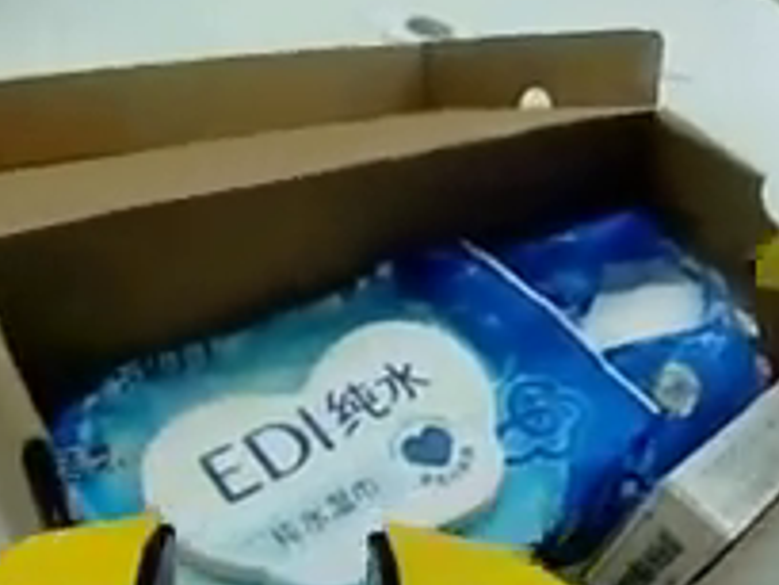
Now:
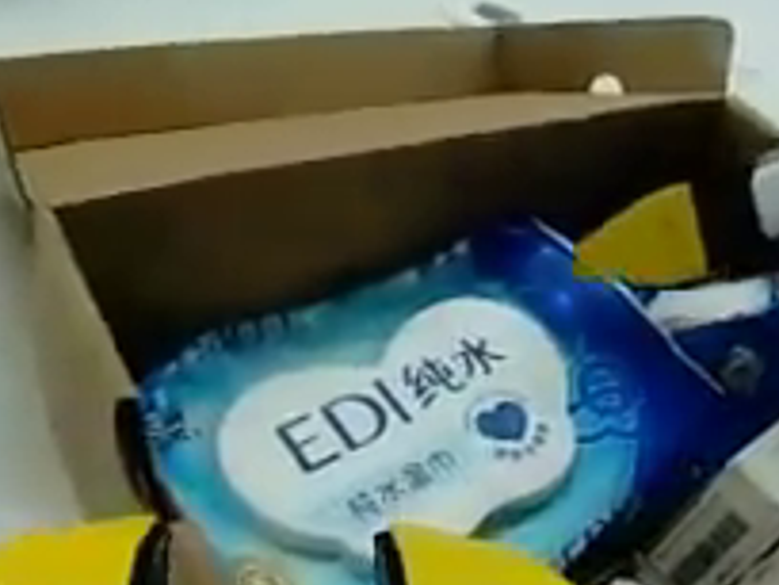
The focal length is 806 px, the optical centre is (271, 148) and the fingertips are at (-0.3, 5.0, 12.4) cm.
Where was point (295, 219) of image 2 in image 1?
[215, 247]
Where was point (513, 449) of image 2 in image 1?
[439, 474]
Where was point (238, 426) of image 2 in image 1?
[161, 457]
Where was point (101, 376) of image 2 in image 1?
[10, 417]
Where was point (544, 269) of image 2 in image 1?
[471, 290]
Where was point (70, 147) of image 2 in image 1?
out of view
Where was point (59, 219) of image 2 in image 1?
out of view
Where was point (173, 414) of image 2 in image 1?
[98, 446]
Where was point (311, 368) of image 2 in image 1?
[233, 397]
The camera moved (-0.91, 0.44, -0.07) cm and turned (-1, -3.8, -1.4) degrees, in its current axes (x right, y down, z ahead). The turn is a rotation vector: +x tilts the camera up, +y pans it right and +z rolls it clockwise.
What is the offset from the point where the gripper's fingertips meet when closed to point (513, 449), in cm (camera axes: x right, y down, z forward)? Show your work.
Match in image 1: (439, 474)
Lens distortion: too large to triangulate
Estimated depth ≈ 20.7 cm
Right of the camera ≈ 6.8 cm
Down from the camera ≈ 8.4 cm
Offset = (right, down, depth) − fingertips = (6.8, 8.4, 20.7) − (-0.3, 5.0, 12.4) = (7.1, 3.4, 8.3) cm
Between the fingers? no
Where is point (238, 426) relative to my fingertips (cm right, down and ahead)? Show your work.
Match in image 1: (161, 457)
Lens distortion: too large to triangulate
Estimated depth ≈ 21.5 cm
Right of the camera ≈ -0.9 cm
Down from the camera ≈ 7.7 cm
Offset = (right, down, depth) − fingertips = (-0.9, 7.7, 21.5) − (-0.3, 5.0, 12.4) = (-0.6, 2.7, 9.1) cm
Between the fingers? no
